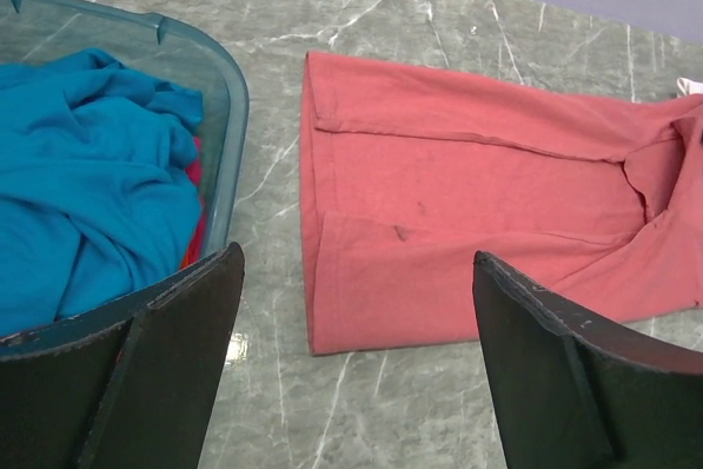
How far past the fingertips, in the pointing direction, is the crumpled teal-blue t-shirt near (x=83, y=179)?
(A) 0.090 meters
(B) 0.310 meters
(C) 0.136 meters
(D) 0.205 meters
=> A
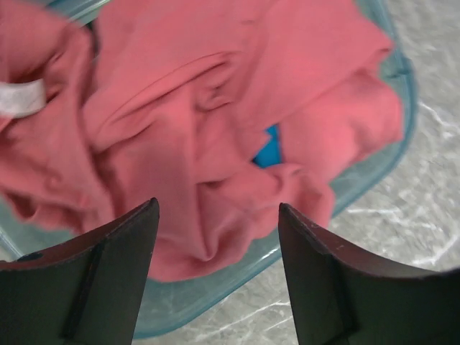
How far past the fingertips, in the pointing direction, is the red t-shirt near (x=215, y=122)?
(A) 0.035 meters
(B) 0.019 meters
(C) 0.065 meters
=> C
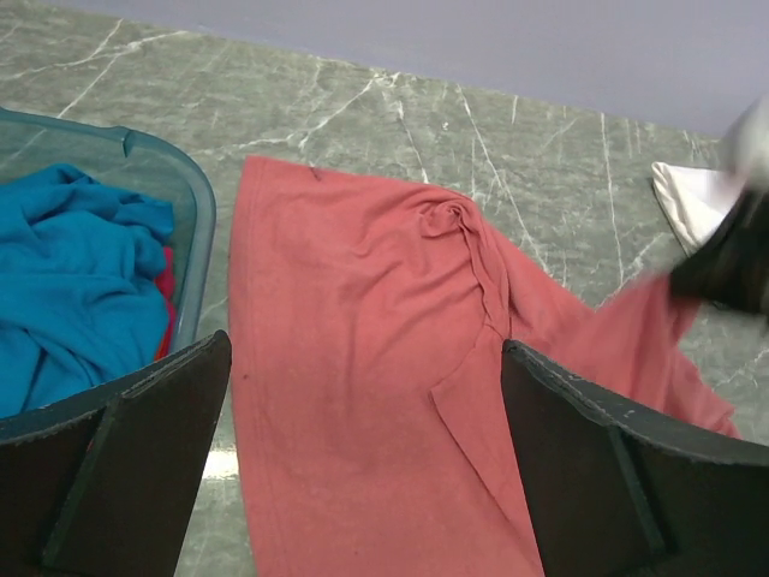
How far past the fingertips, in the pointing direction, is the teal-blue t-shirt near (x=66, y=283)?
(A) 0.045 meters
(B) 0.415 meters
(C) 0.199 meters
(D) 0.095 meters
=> D
